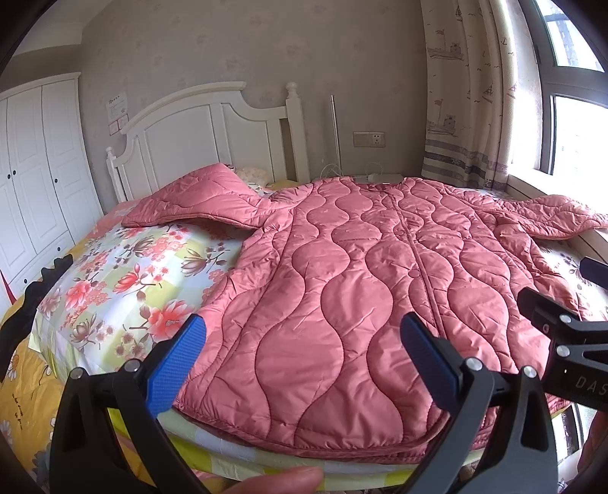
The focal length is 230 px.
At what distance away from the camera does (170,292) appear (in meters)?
0.313

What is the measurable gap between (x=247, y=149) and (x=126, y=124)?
39.11 inches

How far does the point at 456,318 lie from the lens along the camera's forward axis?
18.8 cm

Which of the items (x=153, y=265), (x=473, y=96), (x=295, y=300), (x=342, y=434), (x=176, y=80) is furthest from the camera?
(x=176, y=80)

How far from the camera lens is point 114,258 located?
0.347 m

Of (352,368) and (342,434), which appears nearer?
(342,434)

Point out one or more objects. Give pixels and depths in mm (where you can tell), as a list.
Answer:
- white wardrobe (34, 171)
- large pink quilted coat (353, 289): 250 mm
- floral sheet (125, 285): 291 mm
- white headboard (197, 125): 1142 mm

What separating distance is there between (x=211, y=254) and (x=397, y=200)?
392mm

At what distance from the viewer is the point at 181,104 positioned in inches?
42.05

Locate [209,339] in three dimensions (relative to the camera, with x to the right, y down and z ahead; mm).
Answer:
(-95, 91, 212)

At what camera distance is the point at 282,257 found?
32.0cm

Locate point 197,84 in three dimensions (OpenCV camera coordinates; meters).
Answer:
(-0.631, -0.979, 1.033)

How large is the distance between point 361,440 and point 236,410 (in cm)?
9.7

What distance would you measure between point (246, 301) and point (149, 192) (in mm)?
1609

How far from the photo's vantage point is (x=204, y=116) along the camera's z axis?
111.0 centimetres

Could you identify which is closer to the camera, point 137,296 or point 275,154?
point 137,296

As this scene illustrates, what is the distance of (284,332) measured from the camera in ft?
0.689

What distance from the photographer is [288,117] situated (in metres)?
1.079
